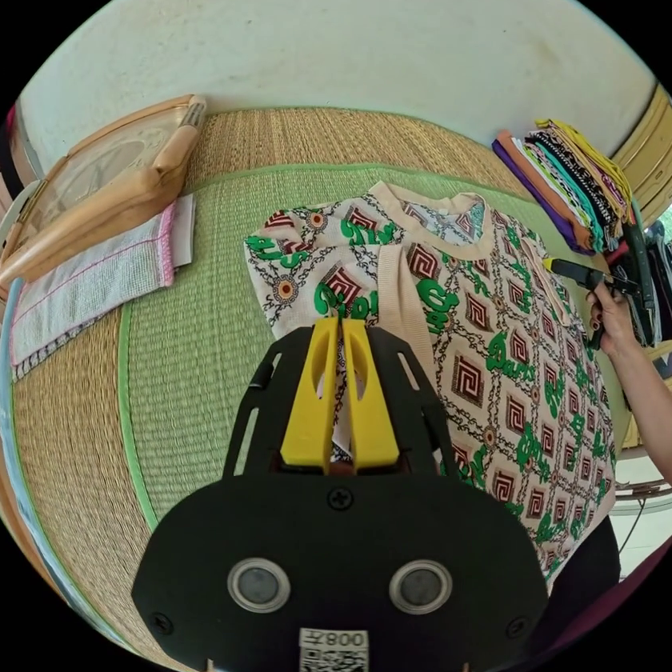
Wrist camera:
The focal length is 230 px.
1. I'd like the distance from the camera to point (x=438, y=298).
Looks like 29.2 centimeters.
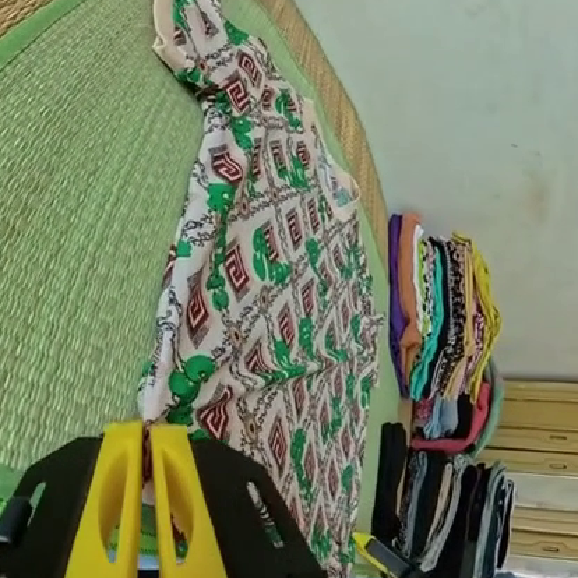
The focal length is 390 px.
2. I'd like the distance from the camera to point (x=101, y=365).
Looks like 23.0 centimeters.
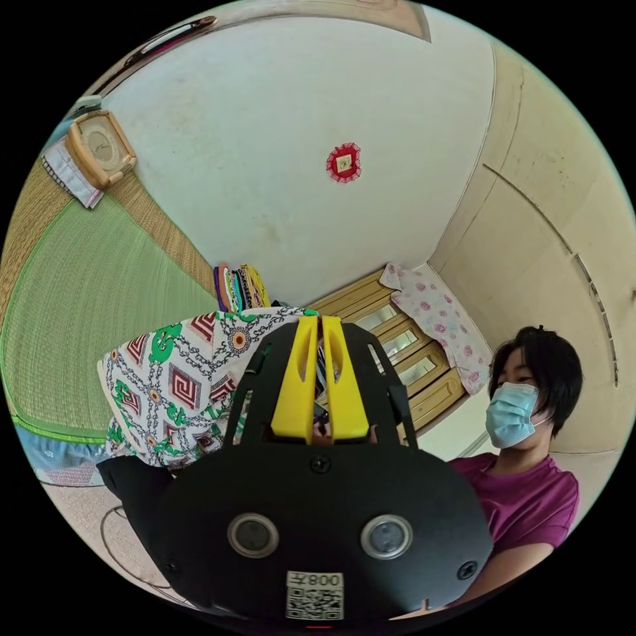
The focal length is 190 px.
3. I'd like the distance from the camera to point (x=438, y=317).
Looks like 234.4 centimeters.
